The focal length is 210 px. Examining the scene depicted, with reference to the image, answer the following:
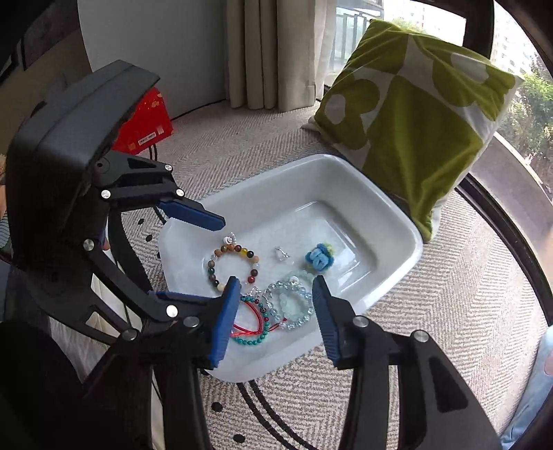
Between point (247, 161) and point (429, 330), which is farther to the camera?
point (247, 161)

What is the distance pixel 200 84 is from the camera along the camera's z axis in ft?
1.812

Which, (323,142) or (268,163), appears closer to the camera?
(268,163)

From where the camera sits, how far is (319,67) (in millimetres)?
480

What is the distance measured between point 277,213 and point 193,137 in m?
0.355

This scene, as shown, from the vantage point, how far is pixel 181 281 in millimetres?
223

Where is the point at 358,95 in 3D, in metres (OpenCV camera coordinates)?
(0.166, -0.262, 0.329)

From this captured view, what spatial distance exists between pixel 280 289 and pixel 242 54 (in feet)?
1.941

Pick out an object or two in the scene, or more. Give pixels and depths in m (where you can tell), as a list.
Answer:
- brown multicolour bead bracelet (232, 264)
- clear crystal bracelet (288, 305)
- blue-green knot charm (319, 258): 0.262 m
- red box (145, 125): 0.445 m
- white rectangular dish (390, 204): 0.247 m

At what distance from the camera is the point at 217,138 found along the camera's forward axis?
1.580 ft

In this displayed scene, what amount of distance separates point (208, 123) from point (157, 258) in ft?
1.405

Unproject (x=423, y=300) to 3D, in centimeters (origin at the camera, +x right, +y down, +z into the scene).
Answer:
(21.5, 10.2, 23.7)

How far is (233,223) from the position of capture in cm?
30.0

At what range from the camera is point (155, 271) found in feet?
0.935

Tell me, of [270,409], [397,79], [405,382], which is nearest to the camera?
[405,382]

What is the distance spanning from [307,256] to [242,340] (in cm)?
13.4

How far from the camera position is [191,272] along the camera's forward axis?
27.5cm

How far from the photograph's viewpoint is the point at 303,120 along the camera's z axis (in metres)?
0.511
